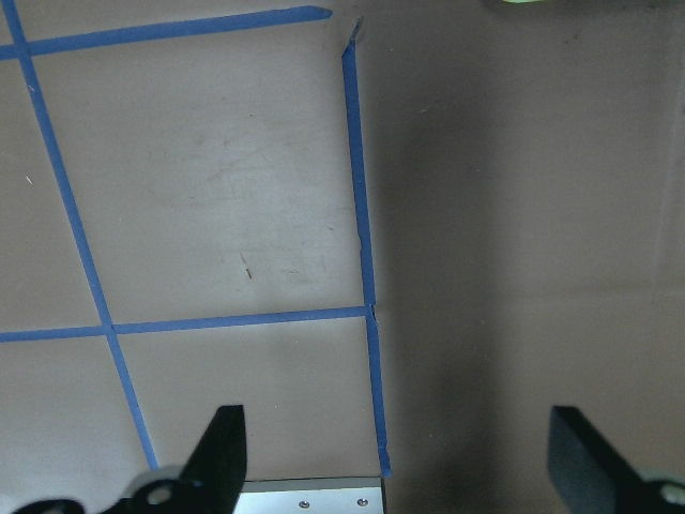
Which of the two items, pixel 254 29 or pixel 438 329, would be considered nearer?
pixel 254 29

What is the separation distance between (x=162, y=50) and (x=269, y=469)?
398 millimetres

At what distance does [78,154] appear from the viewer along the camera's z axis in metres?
0.393

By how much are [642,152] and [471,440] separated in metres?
0.297

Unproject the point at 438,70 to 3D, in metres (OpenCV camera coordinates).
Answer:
(0.068, -0.137, 0.361)

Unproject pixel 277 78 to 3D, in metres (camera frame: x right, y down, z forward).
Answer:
(-0.050, -0.133, 0.367)

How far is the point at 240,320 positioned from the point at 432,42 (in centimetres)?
27.6

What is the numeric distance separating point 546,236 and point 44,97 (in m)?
0.408

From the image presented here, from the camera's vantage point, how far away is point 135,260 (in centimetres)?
42.6

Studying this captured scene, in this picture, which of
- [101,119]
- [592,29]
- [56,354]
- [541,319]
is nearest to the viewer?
[592,29]

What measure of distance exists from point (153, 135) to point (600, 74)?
33.7cm

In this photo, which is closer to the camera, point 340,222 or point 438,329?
point 340,222

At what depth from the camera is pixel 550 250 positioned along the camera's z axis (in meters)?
0.408

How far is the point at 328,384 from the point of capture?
0.465 metres

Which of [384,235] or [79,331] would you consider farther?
[79,331]

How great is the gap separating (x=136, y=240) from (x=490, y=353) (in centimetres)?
32.4

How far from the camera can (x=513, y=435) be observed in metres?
0.478

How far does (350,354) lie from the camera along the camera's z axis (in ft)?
1.484

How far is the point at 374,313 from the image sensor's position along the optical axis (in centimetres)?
43.6

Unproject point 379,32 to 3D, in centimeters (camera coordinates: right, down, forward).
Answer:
(2.4, -16.1, 35.3)

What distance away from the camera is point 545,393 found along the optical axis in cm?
45.9

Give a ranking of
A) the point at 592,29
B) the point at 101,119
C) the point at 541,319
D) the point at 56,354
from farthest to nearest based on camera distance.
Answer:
1. the point at 56,354
2. the point at 541,319
3. the point at 101,119
4. the point at 592,29

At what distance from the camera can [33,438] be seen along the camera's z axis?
50.5 cm
